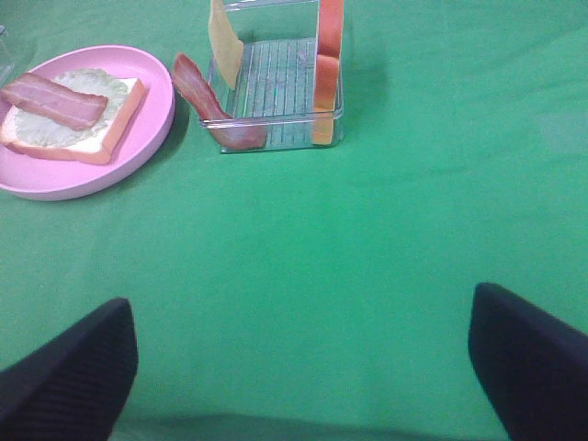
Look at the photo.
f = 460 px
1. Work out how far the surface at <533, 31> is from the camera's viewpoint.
That's 48.1 cm.
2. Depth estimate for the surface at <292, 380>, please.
Looks like 31.5 cm.
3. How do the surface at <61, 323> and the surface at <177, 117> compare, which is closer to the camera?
The surface at <61, 323> is nearer the lens.
